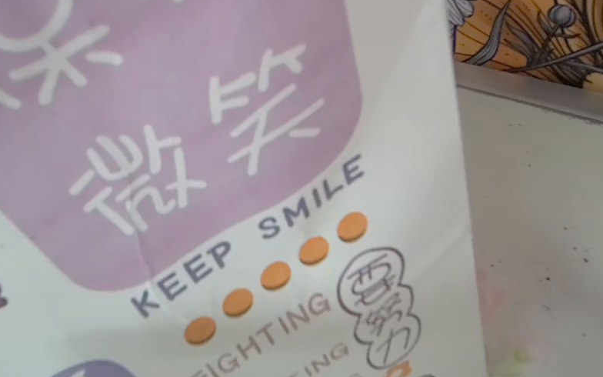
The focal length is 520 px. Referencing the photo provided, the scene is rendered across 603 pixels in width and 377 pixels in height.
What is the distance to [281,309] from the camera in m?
0.142

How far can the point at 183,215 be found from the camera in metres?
0.107

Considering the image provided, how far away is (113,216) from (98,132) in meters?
0.020

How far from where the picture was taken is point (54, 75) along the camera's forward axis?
0.075 m

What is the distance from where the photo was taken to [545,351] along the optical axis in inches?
9.79

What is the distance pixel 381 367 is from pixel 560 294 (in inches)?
4.72

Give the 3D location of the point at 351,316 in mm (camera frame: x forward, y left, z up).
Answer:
(158, -13, -34)

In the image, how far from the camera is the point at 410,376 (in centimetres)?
19.9

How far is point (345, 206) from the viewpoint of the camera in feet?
0.417

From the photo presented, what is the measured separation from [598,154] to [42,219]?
11.71 inches

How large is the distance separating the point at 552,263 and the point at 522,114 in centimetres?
10.3

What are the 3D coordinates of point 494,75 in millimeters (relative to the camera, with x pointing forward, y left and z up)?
(390, -134, 77)

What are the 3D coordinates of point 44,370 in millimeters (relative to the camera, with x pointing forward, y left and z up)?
(119, 62, -40)

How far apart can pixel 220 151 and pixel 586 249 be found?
0.230 metres

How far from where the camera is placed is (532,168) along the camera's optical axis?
0.312 metres

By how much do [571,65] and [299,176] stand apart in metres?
0.307

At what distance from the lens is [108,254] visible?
10.5 centimetres

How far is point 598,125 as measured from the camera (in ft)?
1.047
